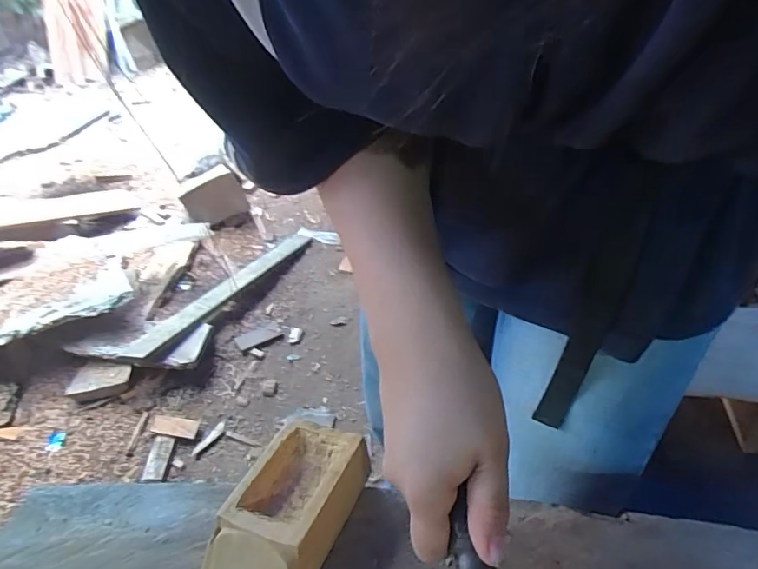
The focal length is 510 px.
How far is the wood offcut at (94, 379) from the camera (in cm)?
136.2
